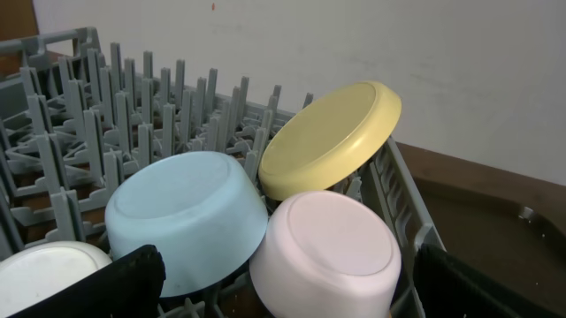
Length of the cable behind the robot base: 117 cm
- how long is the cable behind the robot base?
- 117 cm
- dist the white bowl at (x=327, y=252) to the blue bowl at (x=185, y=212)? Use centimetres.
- 9.6 centimeters
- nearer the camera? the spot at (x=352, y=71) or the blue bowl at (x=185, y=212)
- the blue bowl at (x=185, y=212)
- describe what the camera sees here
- Pastel-colored bowls or dishes sit upside down or tilted in a gray rack with upright prongs, with dark gripper fingers at the bottom edge.
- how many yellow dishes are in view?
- There is one yellow dish.
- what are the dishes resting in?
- a gray dish rack
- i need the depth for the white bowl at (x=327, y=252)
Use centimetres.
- 19.2 centimeters
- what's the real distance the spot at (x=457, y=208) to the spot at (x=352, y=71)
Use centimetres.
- 30.4 centimeters
